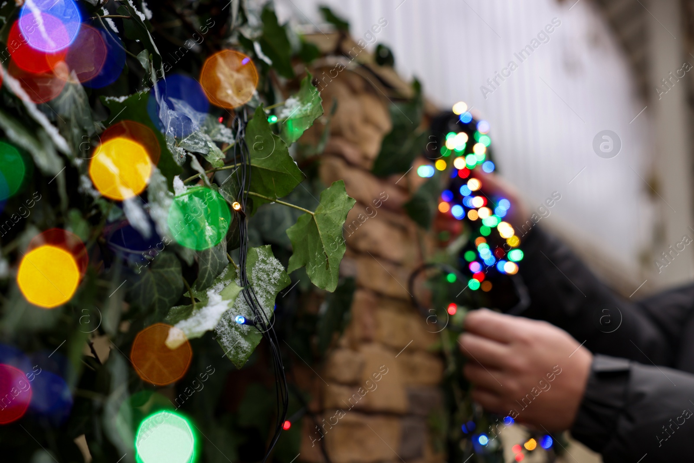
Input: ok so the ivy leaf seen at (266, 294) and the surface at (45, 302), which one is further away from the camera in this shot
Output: the surface at (45, 302)
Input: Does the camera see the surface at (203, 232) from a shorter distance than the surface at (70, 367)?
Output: yes
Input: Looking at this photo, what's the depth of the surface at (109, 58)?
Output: 38.1 cm
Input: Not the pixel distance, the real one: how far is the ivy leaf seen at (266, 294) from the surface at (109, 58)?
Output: 21.9 cm
